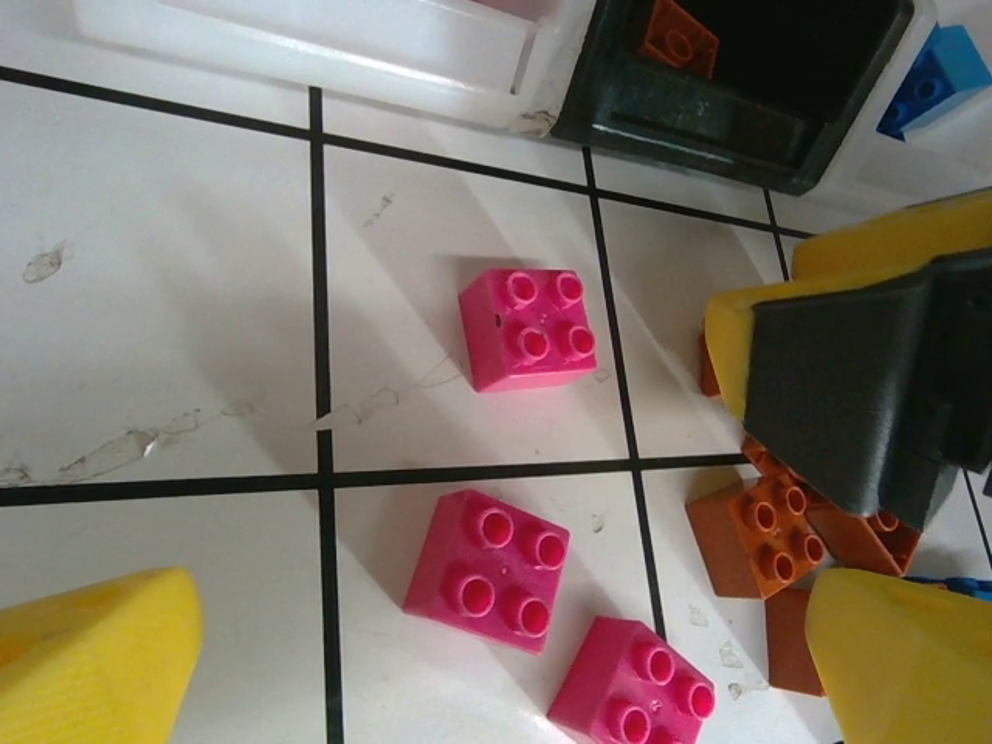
Find the true width of the orange brick at (760, 546). In millimetres, please. Digits only.
Answer: 36
What's the depth to the blue lego at (949, 70) in millimetres? Digits only.
Answer: 262
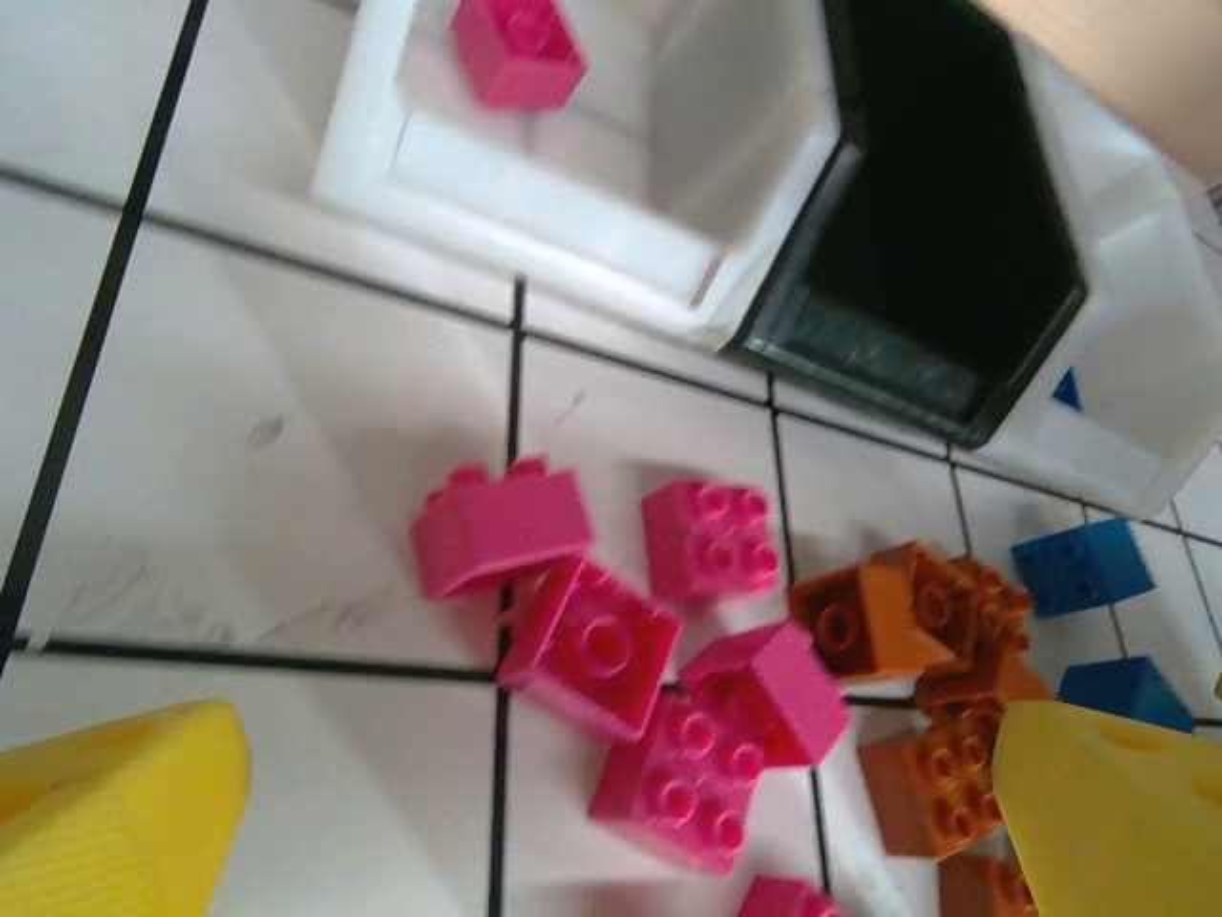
Find the true width of the magenta brick at (676, 788). In millimetres, please. Digits only.
Answer: 35
What's the depth to the magenta brick at (676, 788) in millimetres? Digits only.
Answer: 171
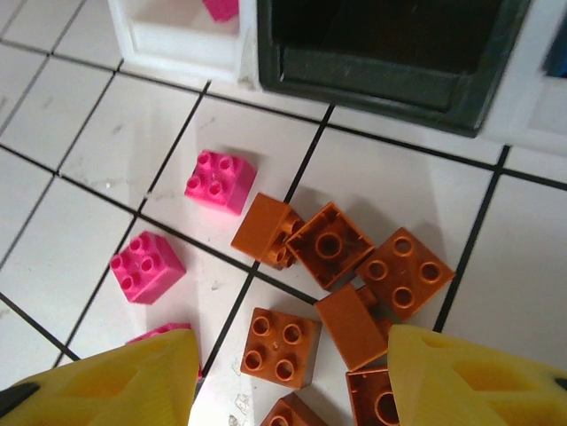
Find the true width of the pink lego at (146, 268). In millimetres, please. Digits only.
Answer: 36
What's the depth to the pink lego at (146, 268) in millimetres? Digits only.
Answer: 203
